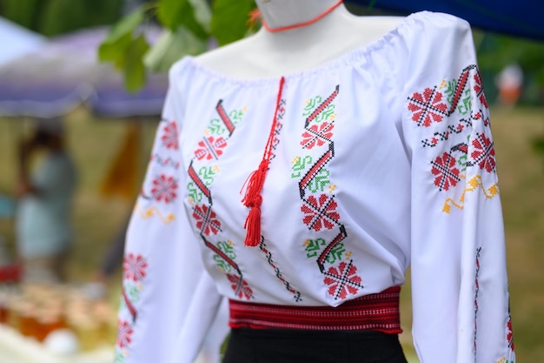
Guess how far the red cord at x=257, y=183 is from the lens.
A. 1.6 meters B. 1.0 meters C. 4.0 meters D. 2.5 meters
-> A
